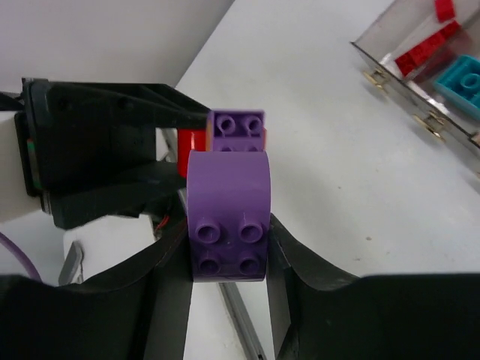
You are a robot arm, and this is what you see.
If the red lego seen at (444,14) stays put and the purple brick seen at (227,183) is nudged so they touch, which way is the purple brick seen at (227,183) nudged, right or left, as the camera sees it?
right

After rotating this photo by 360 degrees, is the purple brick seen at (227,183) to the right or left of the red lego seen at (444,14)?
left

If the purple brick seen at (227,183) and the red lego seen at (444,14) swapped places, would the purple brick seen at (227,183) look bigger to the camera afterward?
no

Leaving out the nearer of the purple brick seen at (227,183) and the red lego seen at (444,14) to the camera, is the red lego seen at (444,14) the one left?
yes

